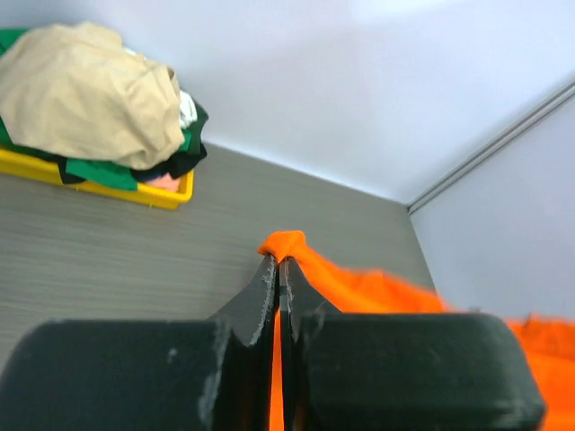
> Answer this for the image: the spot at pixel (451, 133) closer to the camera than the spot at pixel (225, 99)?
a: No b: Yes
a
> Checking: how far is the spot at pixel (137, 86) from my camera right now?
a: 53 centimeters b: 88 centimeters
a
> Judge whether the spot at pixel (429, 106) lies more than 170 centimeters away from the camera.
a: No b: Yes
a
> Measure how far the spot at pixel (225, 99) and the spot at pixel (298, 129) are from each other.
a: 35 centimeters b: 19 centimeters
b
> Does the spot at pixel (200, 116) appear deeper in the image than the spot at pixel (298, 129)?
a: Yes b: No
b
